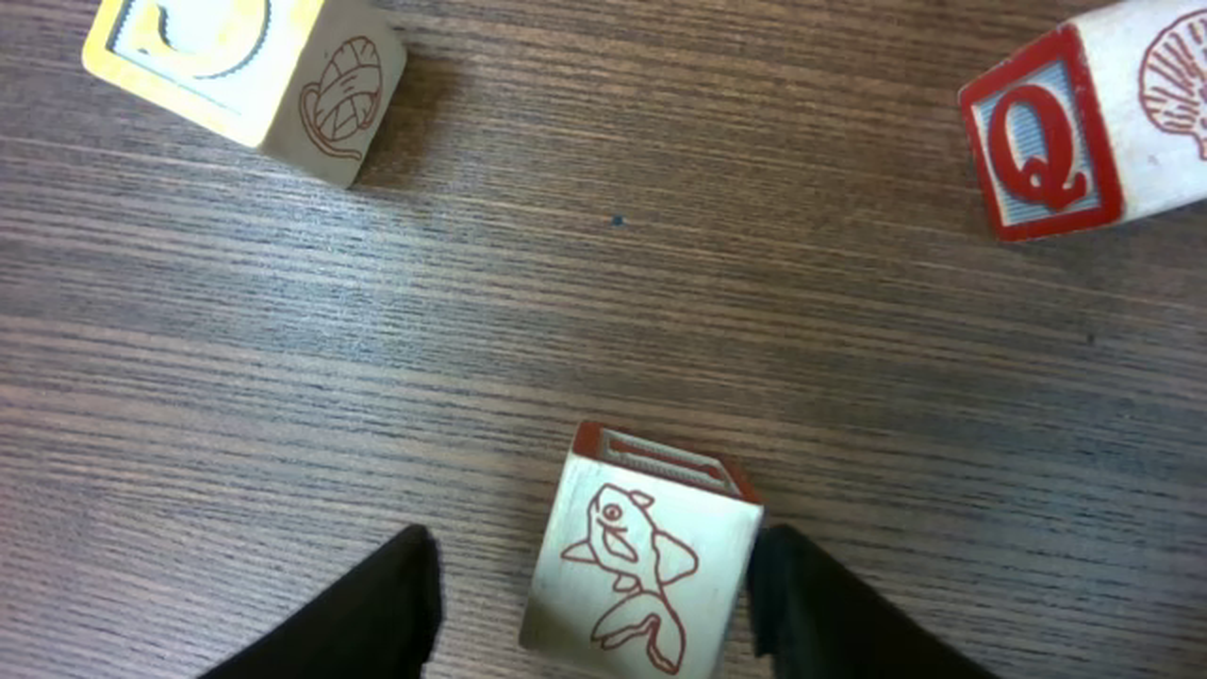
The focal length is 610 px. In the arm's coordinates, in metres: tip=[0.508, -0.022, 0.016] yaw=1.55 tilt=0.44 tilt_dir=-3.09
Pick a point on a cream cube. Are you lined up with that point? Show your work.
Cream cube: pixel (655, 519)
Going straight down, the gripper lands at: (597, 558)
Error right in the image ≈ 0.009 m
Error up in the image ≈ 0.007 m
Image right, in the arm's axes = (cos(yaw), sin(yaw)) = (cos(1.55), sin(1.55)) = (0.021, 1.000)
Image up, in the arm's axes = (-sin(yaw), cos(yaw)) = (-1.000, 0.021)
Move = error right × image right + error up × image up = 0.009 × (0.021, 1.000) + 0.007 × (-1.000, 0.021) = (-0.007, 0.009) m
Goal = tip + move = (0.508, -0.022) + (-0.007, 0.009) = (0.501, -0.013) m
Distance to move = √((-0.007)² + 0.009²) = 0.011 m
Lined up (within 0.02 m)? 0.011 < 0.02, so yes
